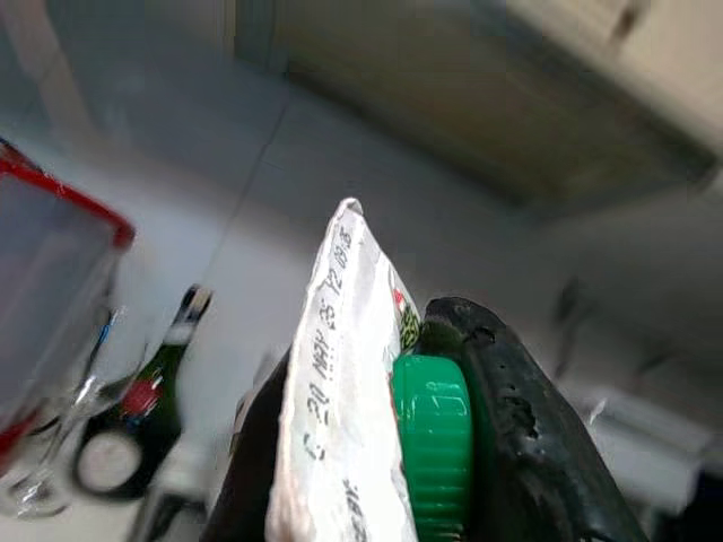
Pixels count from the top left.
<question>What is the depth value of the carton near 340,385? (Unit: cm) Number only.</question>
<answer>6.1</answer>
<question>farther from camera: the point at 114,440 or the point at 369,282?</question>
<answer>point at 114,440</answer>
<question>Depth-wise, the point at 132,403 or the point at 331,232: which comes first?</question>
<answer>point at 331,232</answer>
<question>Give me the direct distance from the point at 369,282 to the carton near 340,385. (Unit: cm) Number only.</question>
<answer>2.6</answer>
